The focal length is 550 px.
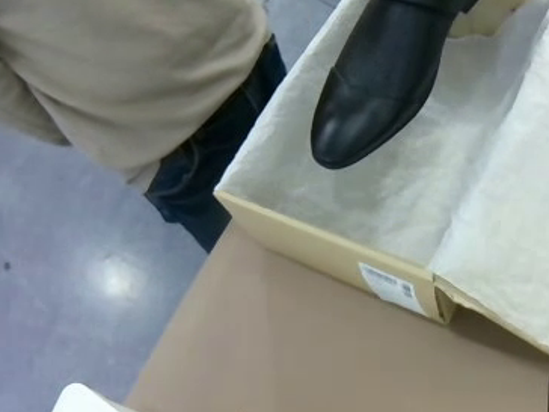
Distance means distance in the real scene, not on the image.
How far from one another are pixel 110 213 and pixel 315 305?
1.657m

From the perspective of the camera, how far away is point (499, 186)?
0.391 meters

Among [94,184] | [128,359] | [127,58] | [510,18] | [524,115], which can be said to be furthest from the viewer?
[94,184]

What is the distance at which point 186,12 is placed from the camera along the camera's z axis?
26.31 inches

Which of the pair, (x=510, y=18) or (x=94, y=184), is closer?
(x=510, y=18)

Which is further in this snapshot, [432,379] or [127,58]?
[127,58]

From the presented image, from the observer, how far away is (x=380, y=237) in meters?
0.534

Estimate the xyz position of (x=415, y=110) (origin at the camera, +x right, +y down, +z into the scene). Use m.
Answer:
(0.112, -0.078, 0.428)

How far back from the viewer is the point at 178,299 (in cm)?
176.0

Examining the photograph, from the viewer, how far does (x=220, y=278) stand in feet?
1.914

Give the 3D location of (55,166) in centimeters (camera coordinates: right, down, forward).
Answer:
(-97.9, -17.9, 231.2)

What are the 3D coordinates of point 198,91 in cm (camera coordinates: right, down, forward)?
(-10.5, -15.5, 73.3)

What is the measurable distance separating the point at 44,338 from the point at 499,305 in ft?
6.190

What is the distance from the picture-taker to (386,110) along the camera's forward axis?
41.7 cm

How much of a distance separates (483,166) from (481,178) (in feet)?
0.041

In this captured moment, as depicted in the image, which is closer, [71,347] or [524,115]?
[524,115]

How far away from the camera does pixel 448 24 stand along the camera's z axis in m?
0.409

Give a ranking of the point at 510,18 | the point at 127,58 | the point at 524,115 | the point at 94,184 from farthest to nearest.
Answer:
the point at 94,184, the point at 127,58, the point at 510,18, the point at 524,115

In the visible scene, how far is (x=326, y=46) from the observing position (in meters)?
0.533

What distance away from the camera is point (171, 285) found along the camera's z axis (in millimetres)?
1795

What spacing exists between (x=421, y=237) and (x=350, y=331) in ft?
0.375

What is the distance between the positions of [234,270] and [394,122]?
0.249 m

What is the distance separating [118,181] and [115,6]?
158.1 centimetres
